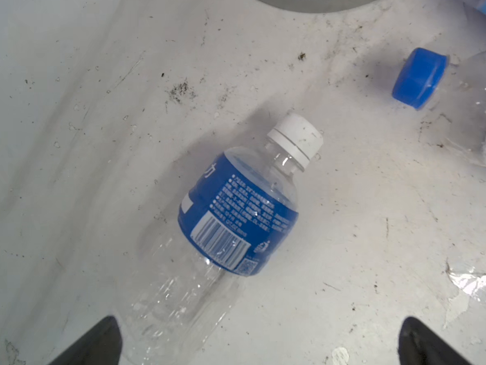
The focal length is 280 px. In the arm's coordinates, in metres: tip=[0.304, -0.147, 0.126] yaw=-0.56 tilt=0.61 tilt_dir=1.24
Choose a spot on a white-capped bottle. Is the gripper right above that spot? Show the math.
White-capped bottle: at (229, 224)
Spot straight below the gripper: (283, 270)
Error right in the image ≈ -0.023 m
Error up in the image ≈ 0.034 m
Image right, in the arm's axes = (cos(yaw), sin(yaw)) = (cos(-0.56), sin(-0.56)) = (0.847, -0.531)
Image up, in the arm's axes = (-sin(yaw), cos(yaw)) = (0.531, 0.847)
Move = error right × image right + error up × image up = -0.023 × (0.847, -0.531) + 0.034 × (0.531, 0.847) = (-0.001, 0.041) m
New position = tip + move = (0.304, -0.147) + (-0.001, 0.041) = (0.303, -0.106) m
Distance to move = √((-0.001)² + 0.041²) = 0.041 m
Lined up (within 0.02 m)? 0.041 ≥ 0.02, so no
